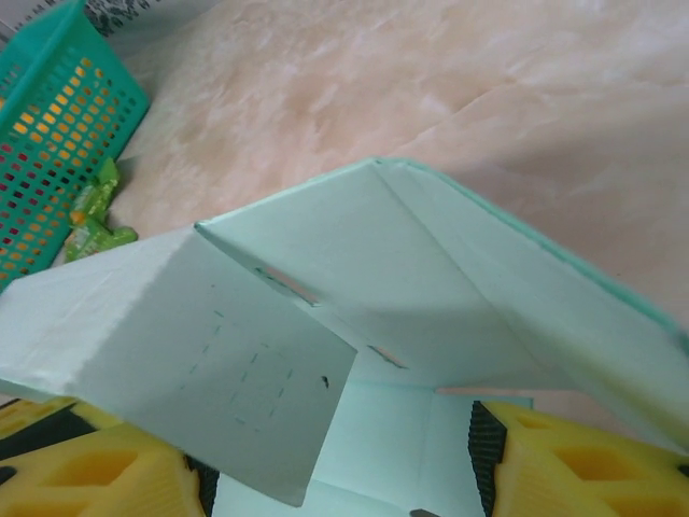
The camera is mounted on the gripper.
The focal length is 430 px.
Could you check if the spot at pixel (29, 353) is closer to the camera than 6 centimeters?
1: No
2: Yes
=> 1
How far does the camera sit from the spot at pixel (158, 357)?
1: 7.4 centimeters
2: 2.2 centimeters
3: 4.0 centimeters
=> 1
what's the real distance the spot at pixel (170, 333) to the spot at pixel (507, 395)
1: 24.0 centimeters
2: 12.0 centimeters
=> 2
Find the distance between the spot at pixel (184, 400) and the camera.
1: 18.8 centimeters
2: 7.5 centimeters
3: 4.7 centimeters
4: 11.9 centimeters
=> 2
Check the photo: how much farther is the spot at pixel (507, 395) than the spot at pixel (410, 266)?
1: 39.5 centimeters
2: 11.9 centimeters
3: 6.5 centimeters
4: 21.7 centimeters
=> 3
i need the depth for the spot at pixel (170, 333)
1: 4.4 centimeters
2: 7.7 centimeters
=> 2
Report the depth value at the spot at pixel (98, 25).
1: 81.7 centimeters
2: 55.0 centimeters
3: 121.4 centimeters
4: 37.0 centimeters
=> 2
